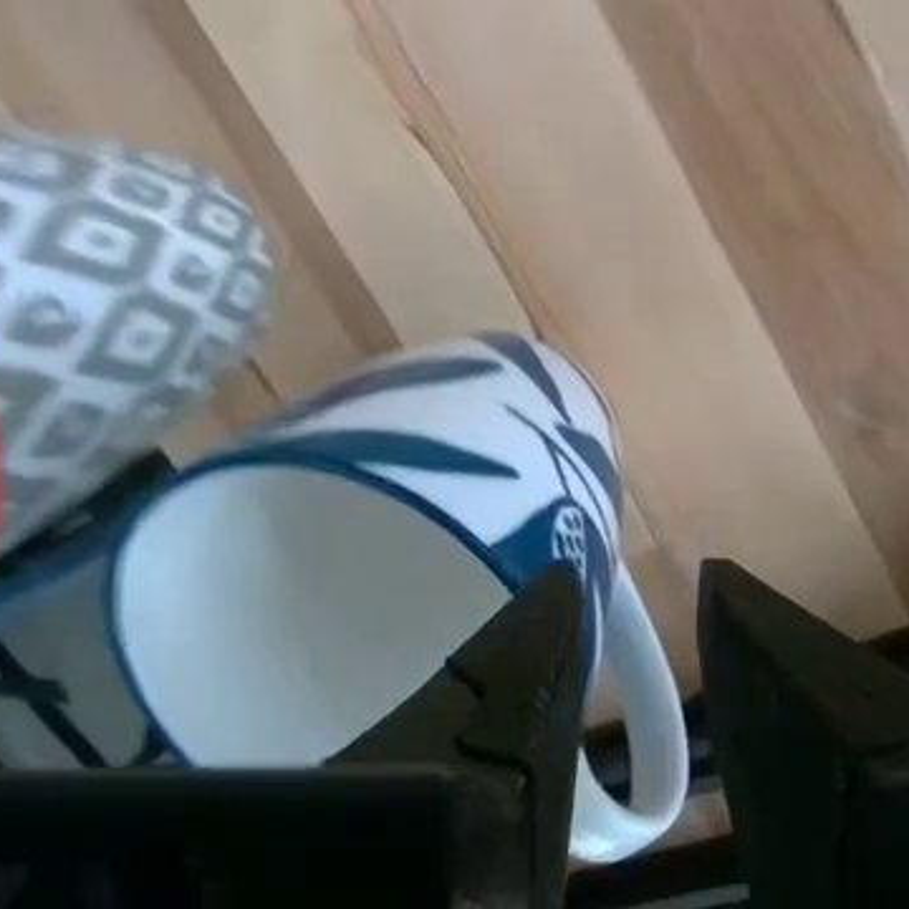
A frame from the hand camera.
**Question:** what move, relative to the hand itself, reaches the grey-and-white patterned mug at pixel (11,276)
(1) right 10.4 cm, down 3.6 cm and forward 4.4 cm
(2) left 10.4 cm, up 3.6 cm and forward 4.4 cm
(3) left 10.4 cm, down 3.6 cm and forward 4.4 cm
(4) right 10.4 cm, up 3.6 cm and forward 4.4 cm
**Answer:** 2

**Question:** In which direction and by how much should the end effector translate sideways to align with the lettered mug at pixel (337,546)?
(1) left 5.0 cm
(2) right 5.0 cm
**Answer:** 1

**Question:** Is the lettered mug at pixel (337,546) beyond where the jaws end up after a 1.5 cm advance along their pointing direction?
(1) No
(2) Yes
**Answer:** 2

